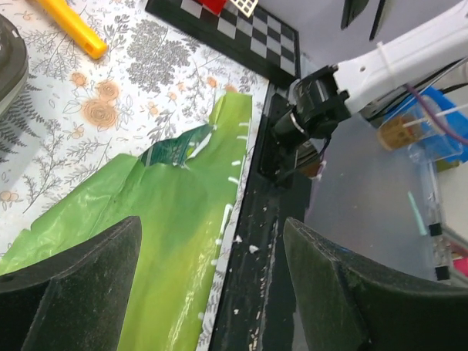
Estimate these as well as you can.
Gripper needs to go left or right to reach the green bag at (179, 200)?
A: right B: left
B
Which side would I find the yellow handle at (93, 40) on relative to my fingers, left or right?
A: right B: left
B
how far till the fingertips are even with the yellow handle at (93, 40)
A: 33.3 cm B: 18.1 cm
A
